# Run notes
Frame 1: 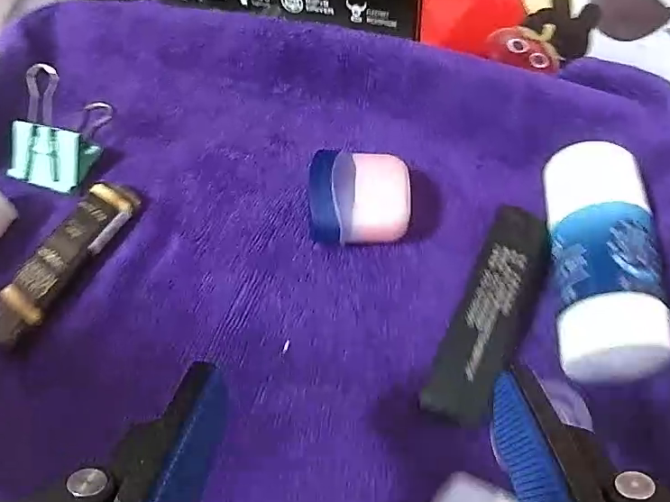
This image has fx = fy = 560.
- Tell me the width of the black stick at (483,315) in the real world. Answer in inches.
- 0.9 inches
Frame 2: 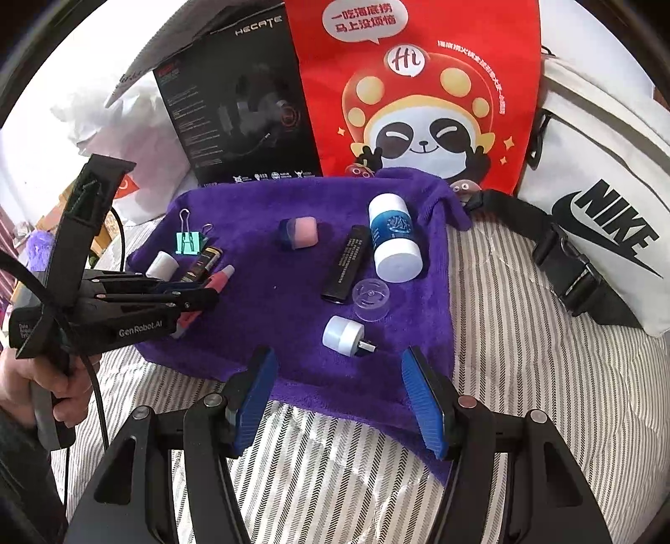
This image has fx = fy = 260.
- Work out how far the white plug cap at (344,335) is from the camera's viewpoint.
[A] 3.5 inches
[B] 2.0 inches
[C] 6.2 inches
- C
